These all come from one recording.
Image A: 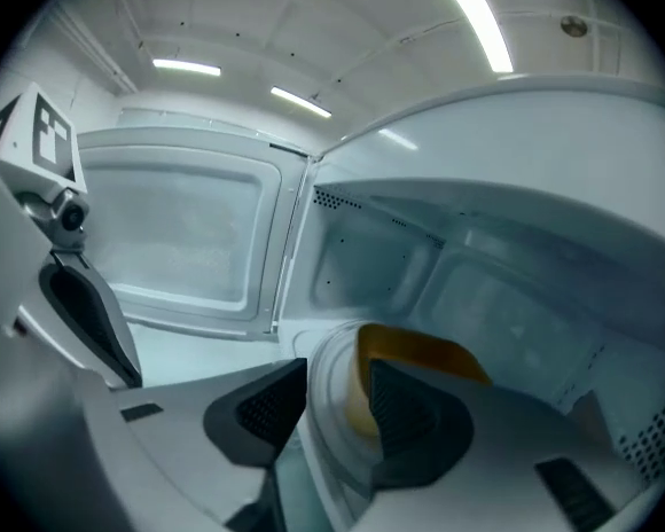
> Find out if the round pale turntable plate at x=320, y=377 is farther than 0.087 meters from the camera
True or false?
true
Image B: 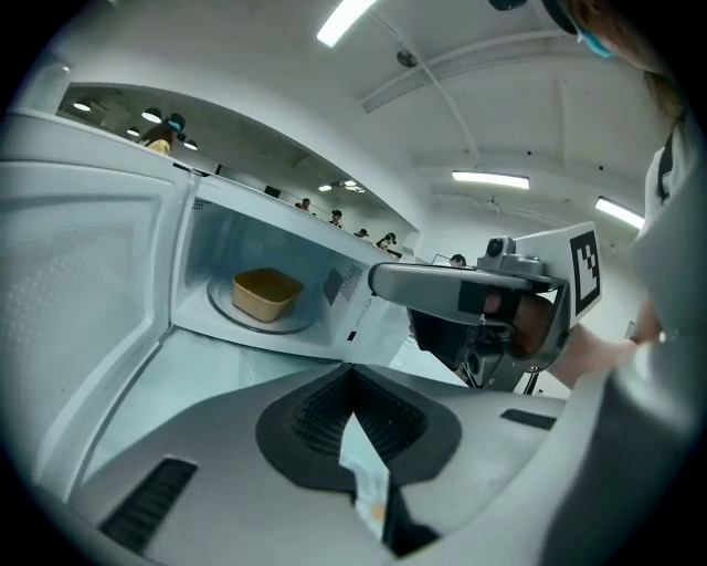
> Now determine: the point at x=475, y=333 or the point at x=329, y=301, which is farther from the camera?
the point at x=329, y=301
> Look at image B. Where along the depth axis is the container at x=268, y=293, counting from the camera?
approximately 0.373 meters
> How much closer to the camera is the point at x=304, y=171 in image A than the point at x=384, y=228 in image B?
4.380 meters
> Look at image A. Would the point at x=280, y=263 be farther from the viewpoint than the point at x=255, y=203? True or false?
true
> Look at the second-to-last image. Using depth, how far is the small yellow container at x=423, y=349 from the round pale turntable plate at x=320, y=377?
approximately 0.139 meters
